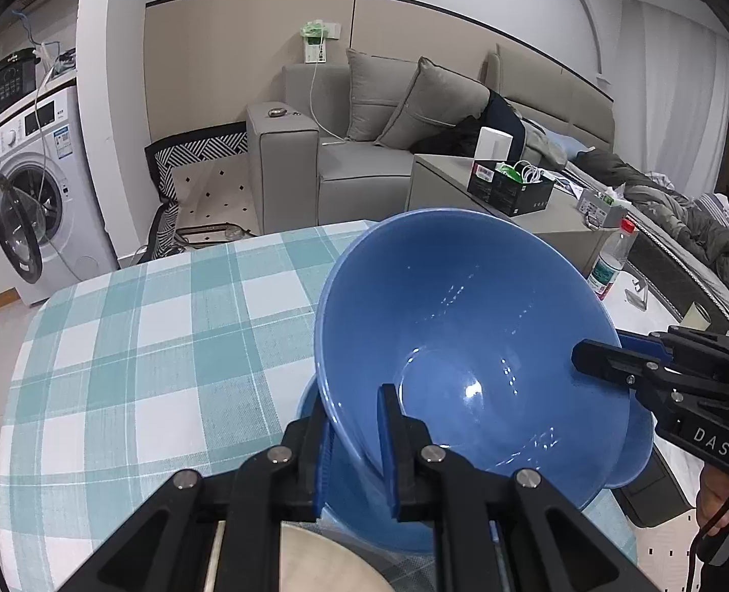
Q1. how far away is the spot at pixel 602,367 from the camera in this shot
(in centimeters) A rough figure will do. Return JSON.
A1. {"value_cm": 12}

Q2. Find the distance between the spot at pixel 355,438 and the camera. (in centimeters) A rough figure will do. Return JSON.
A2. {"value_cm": 9}

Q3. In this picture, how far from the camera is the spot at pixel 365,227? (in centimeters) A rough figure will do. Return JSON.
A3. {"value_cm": 53}

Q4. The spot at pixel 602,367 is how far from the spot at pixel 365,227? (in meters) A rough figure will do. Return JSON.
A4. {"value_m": 0.45}

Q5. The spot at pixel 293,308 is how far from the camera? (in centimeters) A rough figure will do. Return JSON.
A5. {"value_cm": 37}

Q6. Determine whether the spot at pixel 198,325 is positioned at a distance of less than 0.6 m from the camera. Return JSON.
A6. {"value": true}

